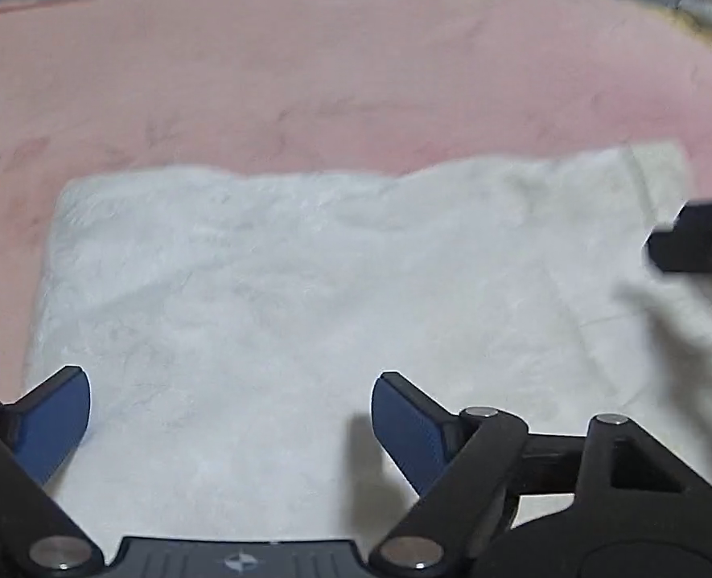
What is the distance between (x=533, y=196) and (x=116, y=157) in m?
0.227

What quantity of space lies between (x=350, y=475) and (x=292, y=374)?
1.48 inches

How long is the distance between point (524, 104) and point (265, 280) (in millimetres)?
296

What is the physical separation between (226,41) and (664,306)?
1.348 ft

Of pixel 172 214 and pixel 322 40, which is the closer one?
pixel 172 214

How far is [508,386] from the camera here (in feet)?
0.659

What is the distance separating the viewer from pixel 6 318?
0.700 ft

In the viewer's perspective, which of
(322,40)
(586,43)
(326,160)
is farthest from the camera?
(586,43)

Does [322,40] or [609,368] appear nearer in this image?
[609,368]

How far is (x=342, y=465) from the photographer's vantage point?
176mm

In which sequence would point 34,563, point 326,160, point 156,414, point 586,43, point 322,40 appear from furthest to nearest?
1. point 586,43
2. point 322,40
3. point 326,160
4. point 156,414
5. point 34,563

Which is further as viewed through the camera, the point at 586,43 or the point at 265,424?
the point at 586,43

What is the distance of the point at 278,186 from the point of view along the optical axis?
247mm

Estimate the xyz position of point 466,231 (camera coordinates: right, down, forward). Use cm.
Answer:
(4.2, -2.1, 22.7)

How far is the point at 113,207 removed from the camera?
0.235 m

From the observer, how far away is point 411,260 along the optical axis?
0.709ft

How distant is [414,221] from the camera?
0.225 metres

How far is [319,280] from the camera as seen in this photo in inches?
8.18

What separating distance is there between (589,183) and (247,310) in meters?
0.164

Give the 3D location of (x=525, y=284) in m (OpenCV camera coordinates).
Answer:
(0.066, -0.001, 0.226)

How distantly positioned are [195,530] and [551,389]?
12.6cm

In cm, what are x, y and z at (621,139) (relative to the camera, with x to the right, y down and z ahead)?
(19.4, -10.1, 39.2)

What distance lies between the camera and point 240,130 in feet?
1.154
